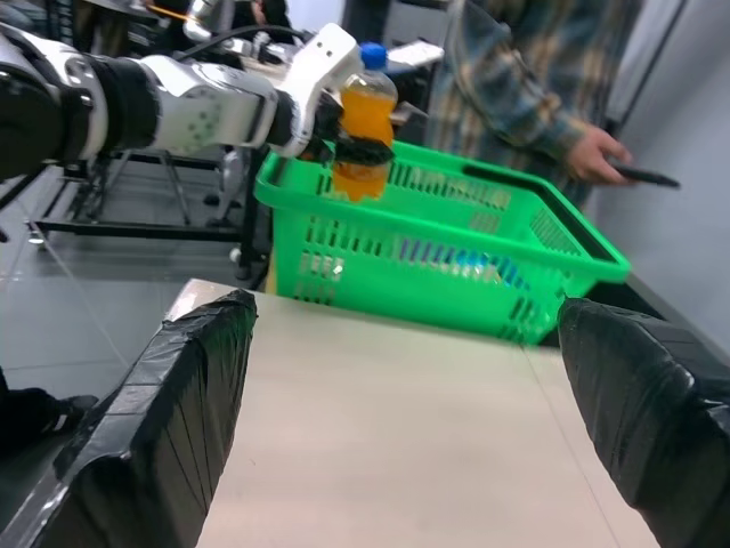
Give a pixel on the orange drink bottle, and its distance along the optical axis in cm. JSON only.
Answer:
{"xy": [365, 127], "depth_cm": 45.5}

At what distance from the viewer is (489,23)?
0.743 meters

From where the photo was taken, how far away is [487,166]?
0.706 m

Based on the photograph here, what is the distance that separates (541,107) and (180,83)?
0.647m

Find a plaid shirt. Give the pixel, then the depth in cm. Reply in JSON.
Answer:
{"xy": [513, 81], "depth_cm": 76.1}

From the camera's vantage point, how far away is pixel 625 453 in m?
0.076

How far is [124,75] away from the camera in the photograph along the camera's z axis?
0.935 ft

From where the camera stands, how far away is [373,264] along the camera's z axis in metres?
0.490

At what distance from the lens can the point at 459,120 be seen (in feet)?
2.779

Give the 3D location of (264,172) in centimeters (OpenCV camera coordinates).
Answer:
(-9.9, -10.4, 45.8)

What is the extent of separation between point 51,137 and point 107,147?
43 millimetres

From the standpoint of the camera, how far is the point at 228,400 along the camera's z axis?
86 mm

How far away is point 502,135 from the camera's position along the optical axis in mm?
806

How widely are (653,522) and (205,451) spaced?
72 millimetres

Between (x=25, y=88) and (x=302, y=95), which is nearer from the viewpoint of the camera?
(x=25, y=88)

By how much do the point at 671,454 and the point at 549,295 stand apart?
46.0 cm

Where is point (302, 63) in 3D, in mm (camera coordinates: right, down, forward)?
(-55, -197, 415)

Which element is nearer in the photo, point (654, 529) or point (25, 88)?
point (654, 529)

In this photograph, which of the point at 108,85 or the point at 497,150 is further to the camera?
the point at 497,150
